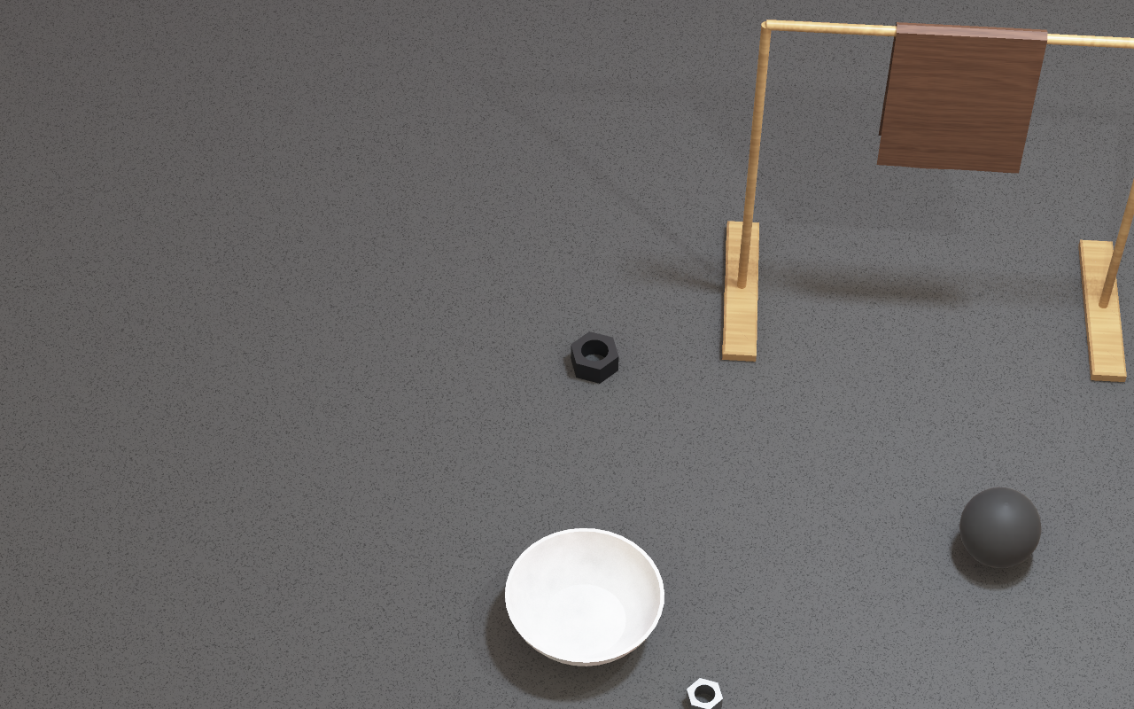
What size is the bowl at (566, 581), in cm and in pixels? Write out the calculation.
True size ≈ 12.1 cm
Endpoints: (526, 549), (641, 642)
Size in the image = √((641 - 526)² + (642 - 549)²) = 148 px
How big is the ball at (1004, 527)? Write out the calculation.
True size ≈ 6.5 cm
Endpoints: (959, 527), (1040, 527)
Size in the image = 1040 - 959 = 81 px
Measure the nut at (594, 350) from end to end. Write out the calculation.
True size ≈ 4.5 cm
Endpoints: (594, 332), (594, 381)
Size in the image = 381 - 332 = 49 px
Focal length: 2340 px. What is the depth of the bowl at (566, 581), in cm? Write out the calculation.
Depth = focal length · true size / size in the image = 2340 · 12.1 / 148 = 191.3 cm
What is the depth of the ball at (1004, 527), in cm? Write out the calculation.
Depth = focal length · true size / size in the image = 2340 · 6.5 / 81 = 187.8 cm
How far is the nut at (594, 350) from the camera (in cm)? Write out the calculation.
Depth = focal length · true size / size in the image = 2340 · 4.5 / 49 = 214.9 cm
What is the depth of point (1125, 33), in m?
2.355
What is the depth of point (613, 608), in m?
1.916
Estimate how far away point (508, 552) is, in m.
1.956
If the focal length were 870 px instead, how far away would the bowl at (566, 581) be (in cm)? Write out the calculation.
Depth = focal length · true size / size in the image = 870 · 12.1 / 148 = 71.1 cm
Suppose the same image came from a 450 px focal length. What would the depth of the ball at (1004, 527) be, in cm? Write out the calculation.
Depth = focal length · true size / size in the image = 450 · 6.5 / 81 = 36.1 cm
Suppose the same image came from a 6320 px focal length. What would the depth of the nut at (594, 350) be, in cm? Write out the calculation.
Depth = focal length · true size / size in the image = 6320 · 4.5 / 49 = 580.4 cm
